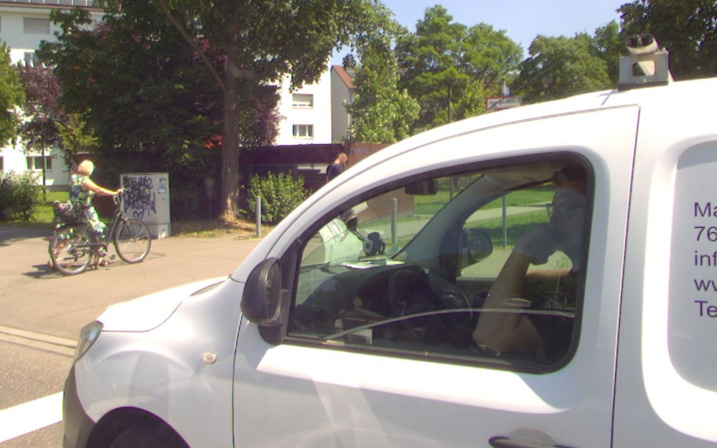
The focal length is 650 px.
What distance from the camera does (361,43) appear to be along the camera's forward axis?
18556 millimetres

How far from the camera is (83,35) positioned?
15.6 metres

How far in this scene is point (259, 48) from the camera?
15.4 m

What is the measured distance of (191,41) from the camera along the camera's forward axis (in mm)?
15078

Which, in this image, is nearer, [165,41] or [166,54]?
[166,54]

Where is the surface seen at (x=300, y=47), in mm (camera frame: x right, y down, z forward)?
(-1487, -4293, 16004)

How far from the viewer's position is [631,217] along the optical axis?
1.63m

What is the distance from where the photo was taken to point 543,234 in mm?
1909

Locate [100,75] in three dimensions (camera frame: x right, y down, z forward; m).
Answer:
(-6.42, -3.53, 15.40)

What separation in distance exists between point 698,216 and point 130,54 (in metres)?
16.3

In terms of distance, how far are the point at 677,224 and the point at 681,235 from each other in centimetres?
4

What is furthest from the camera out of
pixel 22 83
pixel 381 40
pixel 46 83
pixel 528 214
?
pixel 46 83

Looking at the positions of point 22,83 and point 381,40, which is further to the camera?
point 22,83

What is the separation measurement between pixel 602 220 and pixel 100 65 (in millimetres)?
16003

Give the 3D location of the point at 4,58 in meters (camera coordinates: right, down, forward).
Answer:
(-16.98, -7.59, 29.15)

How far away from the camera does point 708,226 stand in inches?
60.8

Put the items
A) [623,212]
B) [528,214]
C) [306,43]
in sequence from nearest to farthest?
[623,212] → [528,214] → [306,43]

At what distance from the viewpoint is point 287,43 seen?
51.4 ft

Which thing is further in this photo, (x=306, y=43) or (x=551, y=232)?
(x=306, y=43)

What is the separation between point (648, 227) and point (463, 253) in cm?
179

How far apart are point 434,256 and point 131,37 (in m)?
15.4

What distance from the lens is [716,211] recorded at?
1.56m

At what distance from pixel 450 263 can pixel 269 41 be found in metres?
14.7
